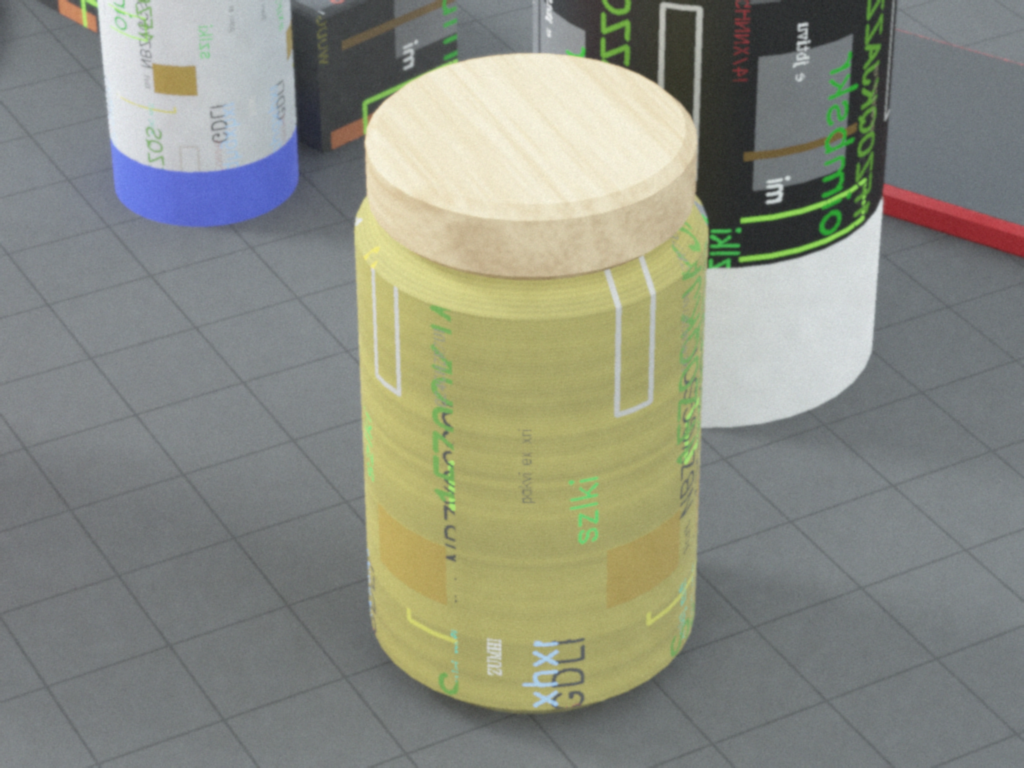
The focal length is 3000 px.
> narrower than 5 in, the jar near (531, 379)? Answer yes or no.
Yes.
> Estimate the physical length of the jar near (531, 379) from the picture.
Approx. 4.8 in.
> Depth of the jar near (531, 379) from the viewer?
Approx. 20.3 in.
